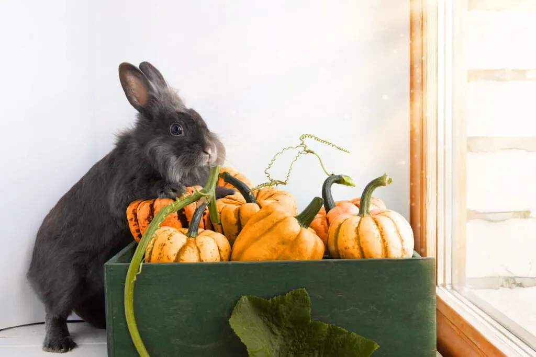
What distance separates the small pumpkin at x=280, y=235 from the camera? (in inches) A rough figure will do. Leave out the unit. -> 25
